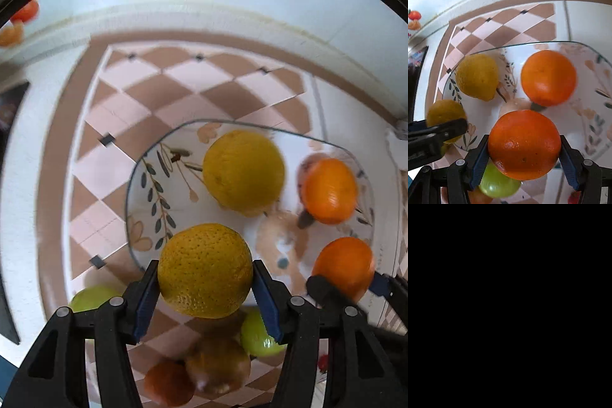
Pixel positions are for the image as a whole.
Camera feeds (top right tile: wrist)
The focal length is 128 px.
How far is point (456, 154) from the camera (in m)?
0.215
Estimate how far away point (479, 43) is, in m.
0.232
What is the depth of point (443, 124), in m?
0.111
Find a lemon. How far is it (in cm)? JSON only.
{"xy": [476, 76], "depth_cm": 14.5}
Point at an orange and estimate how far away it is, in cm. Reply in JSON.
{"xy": [548, 77], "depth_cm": 12.1}
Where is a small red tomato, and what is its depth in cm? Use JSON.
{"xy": [573, 200], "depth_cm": 12.4}
